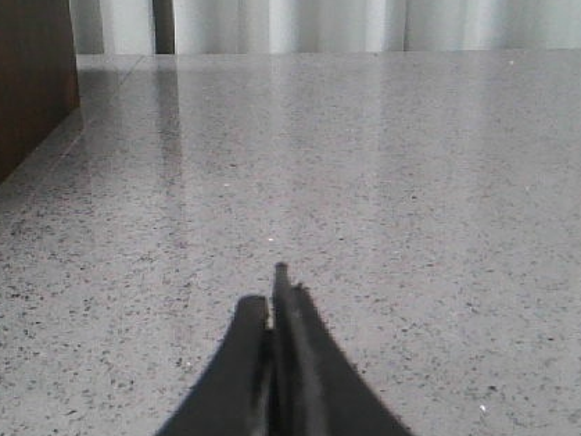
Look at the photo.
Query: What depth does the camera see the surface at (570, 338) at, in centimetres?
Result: About 29.8 centimetres.
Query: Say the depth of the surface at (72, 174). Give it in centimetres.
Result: About 44.9 centimetres from the camera.
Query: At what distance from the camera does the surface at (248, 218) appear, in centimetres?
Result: Approximately 39.4 centimetres.
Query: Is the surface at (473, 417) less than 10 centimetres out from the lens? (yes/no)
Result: no
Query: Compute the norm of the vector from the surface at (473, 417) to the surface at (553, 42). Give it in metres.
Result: roughly 0.656 metres
